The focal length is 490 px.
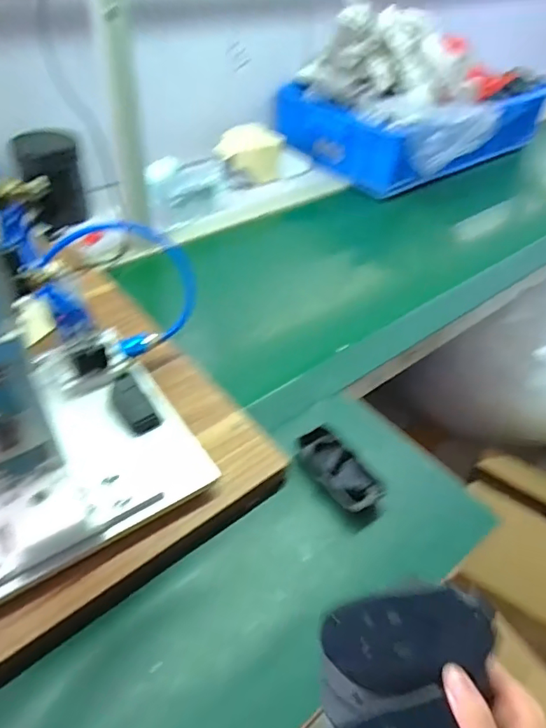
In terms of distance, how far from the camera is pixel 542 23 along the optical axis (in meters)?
1.916

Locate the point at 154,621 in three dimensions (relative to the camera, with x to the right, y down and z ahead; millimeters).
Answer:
(-109, 237, 454)

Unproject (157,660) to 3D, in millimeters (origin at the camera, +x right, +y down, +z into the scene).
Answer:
(-102, 261, 434)

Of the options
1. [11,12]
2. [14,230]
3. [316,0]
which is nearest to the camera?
[14,230]

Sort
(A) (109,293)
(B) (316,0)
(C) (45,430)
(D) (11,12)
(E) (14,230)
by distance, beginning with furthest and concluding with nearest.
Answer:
(B) (316,0) > (D) (11,12) > (A) (109,293) > (E) (14,230) > (C) (45,430)

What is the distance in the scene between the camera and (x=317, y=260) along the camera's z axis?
4.186 ft

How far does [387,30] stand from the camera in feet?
3.403

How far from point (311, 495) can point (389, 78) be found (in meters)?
0.931

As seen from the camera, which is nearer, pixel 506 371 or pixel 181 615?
pixel 181 615

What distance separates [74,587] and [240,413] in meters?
0.251

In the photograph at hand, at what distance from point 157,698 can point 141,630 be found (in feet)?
0.181

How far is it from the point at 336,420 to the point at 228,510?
18.5 centimetres

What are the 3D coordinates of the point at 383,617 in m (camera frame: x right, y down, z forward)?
(0.074, 0.171, 0.332)

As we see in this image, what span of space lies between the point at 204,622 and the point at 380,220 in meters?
0.994

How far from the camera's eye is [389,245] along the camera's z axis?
124.5 centimetres

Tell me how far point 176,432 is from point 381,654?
29.9cm

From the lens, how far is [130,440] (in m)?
0.528

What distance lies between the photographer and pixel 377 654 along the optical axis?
1.103ft

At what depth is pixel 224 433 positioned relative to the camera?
22.34 inches

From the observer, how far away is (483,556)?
1042 mm

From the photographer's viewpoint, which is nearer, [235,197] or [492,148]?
[235,197]

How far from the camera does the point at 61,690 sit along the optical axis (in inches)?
16.39
